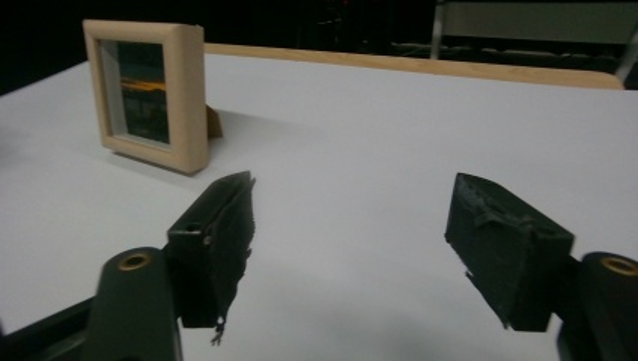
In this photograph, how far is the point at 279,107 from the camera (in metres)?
0.382

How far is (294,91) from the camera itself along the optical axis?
41.1 cm

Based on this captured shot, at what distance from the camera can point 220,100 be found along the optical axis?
41.5 centimetres

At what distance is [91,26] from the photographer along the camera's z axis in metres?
0.290

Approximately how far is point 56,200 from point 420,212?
0.314m

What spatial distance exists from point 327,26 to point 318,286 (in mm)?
1871

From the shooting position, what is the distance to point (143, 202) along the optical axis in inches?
10.92

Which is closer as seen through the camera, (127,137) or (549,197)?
(549,197)

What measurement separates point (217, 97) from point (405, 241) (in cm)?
31.4

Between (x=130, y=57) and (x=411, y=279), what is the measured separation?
29.4 centimetres

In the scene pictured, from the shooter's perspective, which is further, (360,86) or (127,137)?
(360,86)

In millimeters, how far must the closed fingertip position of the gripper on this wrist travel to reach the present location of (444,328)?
111

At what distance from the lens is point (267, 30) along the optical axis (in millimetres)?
1503

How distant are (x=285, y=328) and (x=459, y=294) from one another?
0.101m

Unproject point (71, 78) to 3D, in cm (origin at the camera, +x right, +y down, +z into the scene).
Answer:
(-40.8, -16.7, 53.5)

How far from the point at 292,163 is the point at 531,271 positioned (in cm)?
24.2

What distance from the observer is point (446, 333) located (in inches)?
6.72

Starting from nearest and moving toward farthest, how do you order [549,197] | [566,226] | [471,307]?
[471,307], [566,226], [549,197]

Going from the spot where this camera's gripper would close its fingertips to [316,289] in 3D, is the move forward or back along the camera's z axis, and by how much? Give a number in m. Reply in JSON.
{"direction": "forward", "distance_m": 0.086}

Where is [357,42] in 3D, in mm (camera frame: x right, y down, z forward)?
(250, -883, 2097)

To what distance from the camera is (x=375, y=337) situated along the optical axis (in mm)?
173

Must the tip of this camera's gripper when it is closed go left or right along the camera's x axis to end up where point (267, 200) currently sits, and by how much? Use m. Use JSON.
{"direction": "left", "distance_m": 0.050}

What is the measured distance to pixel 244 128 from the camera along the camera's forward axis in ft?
1.162

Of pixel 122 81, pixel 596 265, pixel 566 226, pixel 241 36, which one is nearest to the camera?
pixel 596 265

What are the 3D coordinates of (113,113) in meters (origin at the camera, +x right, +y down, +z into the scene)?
(-0.199, -0.065, 0.315)

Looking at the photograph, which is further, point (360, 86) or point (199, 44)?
point (360, 86)

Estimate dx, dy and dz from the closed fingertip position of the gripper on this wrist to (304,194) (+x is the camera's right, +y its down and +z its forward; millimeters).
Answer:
(-20, 5, 151)
